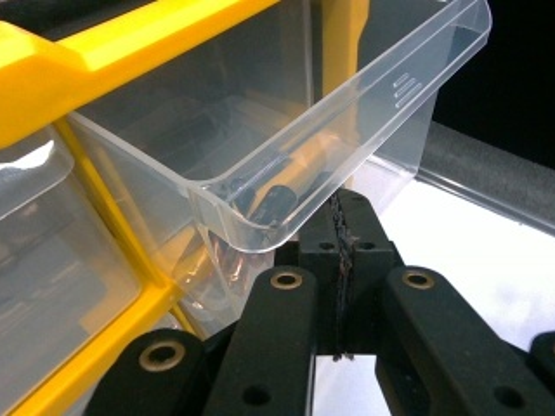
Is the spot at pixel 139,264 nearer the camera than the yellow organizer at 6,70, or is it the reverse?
yellow organizer at 6,70
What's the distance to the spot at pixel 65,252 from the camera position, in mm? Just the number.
118
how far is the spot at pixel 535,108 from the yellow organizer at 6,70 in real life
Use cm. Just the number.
126.6
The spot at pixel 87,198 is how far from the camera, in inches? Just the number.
4.6
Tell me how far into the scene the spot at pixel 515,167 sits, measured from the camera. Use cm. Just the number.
119.3
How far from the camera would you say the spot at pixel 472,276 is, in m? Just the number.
0.375
